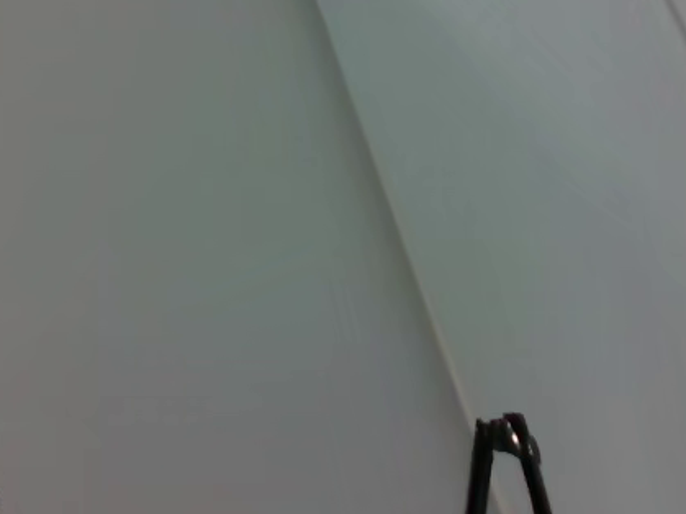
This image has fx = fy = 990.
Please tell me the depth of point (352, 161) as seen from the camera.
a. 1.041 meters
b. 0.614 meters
b
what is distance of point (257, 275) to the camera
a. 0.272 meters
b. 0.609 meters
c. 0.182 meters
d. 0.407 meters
b
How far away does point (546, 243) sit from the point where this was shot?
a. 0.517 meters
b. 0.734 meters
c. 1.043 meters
a
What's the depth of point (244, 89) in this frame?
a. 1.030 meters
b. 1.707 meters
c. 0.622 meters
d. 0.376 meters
c
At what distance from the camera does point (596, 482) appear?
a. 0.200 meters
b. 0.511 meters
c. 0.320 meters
b
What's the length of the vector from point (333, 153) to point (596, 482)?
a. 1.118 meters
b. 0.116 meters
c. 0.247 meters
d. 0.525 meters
c
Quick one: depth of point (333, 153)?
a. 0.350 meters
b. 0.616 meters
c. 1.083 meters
b
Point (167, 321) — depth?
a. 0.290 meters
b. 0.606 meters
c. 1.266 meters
b
